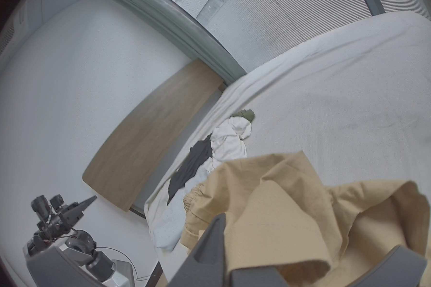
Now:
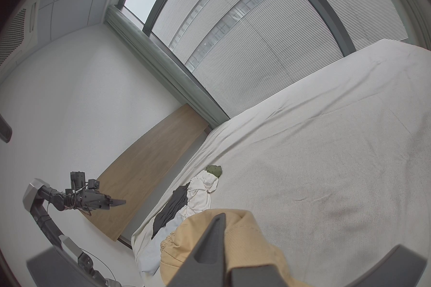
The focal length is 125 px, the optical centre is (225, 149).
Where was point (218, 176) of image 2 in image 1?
[251, 121]
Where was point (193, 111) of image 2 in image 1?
[206, 67]
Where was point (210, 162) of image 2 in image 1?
[235, 110]
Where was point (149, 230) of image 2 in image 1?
[164, 195]
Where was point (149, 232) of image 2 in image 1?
[165, 197]
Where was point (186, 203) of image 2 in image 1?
[210, 156]
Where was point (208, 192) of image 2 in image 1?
[241, 138]
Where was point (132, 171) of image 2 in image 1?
[141, 132]
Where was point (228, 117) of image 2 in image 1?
[245, 72]
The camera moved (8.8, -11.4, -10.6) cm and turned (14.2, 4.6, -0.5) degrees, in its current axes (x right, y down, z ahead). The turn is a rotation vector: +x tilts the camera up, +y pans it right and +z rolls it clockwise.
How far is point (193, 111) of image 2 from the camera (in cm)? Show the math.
Same point in image 1: (206, 67)
Lens distortion: too large to triangulate
Depth: about 146.2 cm
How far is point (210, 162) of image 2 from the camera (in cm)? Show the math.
Same point in image 1: (235, 110)
Lens distortion: small
Corrected for the turn = (235, 110) rotated by (-14.2, -4.6, 0.5) degrees = (225, 142)
Shift in y = 142 - 162 = -20 px
Pixels from centre = 142 - 149 = -7 px
Depth = (focal length * move down - pixels from centre * move ahead) / shift = (125 * (-11.4) - (-7) * (-10.6)) / (-20) = (-1425 - 74.2) / (-20) = -1499.2 / (-20) = 75.0 cm
